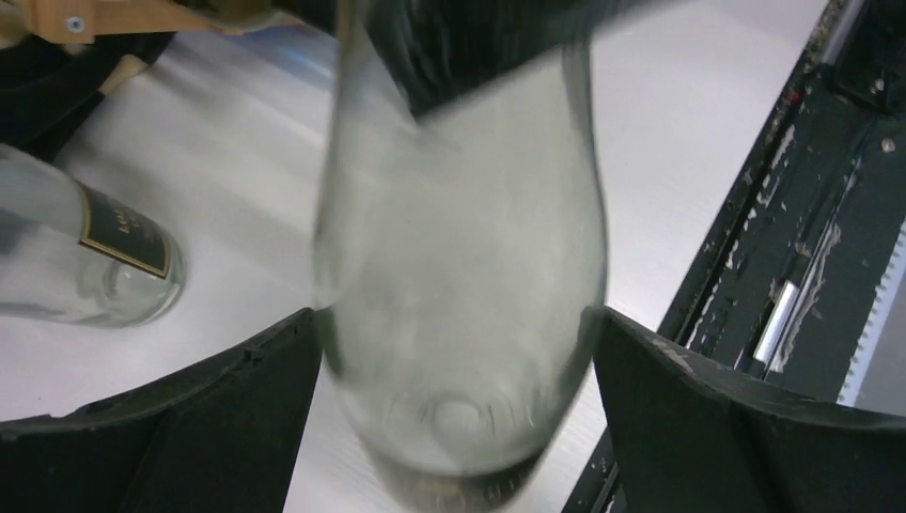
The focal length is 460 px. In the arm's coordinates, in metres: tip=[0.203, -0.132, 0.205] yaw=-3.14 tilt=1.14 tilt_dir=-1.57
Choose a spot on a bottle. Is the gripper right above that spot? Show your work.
Bottle: pixel (92, 271)
Going straight down, the gripper lands at: (454, 352)
Gap right in the image ≈ -0.199 m
Gap up in the image ≈ 0.037 m
Image right, in the arm's axes = (cos(yaw), sin(yaw)) = (cos(-3.14), sin(-3.14)) = (-1.000, -0.002)
Image up, in the arm's axes = (-sin(yaw), cos(yaw)) = (0.002, -1.000)
Move = gap right × image right + gap up × image up = -0.199 × (-1.000, -0.002) + 0.037 × (0.002, -1.000) = (0.199, -0.037) m
Target = tip + move = (0.203, -0.132) + (0.199, -0.037) = (0.402, -0.169) m
Length of the move = √(0.199² + (-0.037)²) = 0.202 m
Lined up (within 0.02 m)? 0.202 ≥ 0.02, so no
